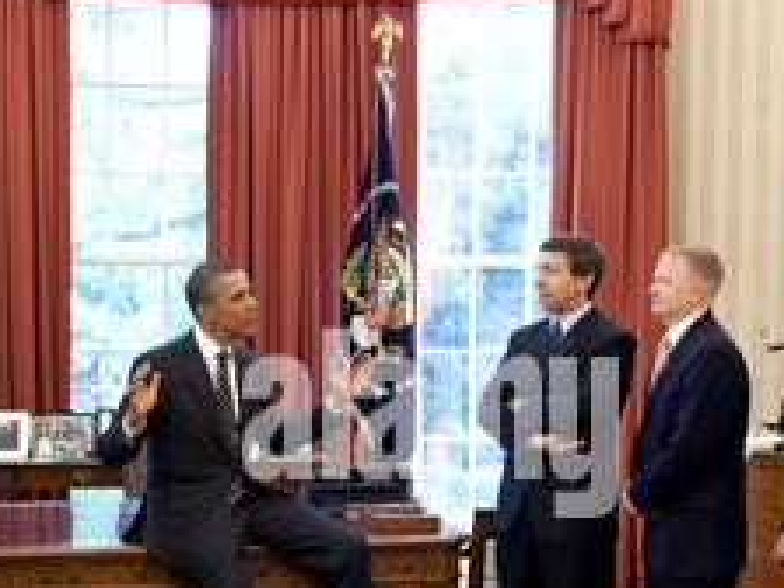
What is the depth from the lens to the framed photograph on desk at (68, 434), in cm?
755.5
